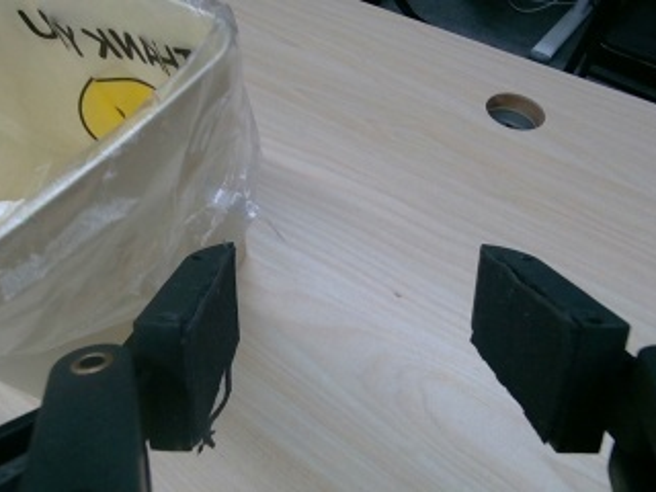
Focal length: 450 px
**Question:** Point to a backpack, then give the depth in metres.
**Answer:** I can't find the backpack in this picture.

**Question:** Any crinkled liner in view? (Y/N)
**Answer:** Y

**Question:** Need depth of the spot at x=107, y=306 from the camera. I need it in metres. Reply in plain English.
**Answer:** 0.162 m or so.

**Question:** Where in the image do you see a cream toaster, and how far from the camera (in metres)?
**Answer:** There isn't a cream toaster in this view.

